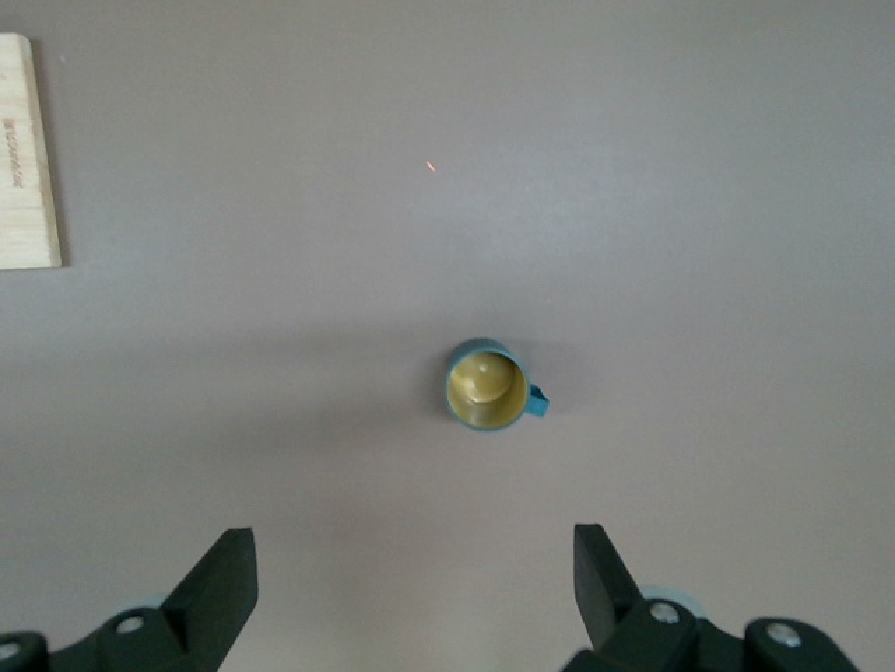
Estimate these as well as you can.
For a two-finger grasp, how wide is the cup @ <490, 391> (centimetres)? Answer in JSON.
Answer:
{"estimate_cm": 9.1}
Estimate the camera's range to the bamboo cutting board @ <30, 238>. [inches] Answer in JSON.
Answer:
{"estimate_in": 22.7}
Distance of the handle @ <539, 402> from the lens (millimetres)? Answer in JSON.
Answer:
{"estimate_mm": 564}
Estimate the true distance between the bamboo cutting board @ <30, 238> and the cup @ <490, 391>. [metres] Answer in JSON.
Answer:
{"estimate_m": 0.526}
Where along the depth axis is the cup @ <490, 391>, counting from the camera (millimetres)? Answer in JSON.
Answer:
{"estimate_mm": 612}
